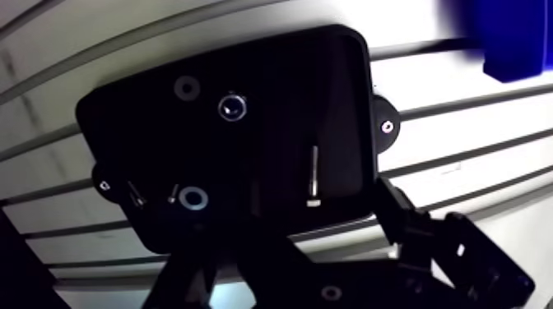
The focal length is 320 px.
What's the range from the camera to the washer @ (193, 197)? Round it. 24 cm
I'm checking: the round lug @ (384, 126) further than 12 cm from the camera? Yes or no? Yes
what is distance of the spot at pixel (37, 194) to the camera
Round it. 26 cm
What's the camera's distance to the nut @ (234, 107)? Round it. 20 cm
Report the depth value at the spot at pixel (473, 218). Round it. 27 cm
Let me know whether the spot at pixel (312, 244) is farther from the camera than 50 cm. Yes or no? No
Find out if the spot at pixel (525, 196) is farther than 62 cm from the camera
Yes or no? No
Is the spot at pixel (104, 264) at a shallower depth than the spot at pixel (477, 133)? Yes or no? No
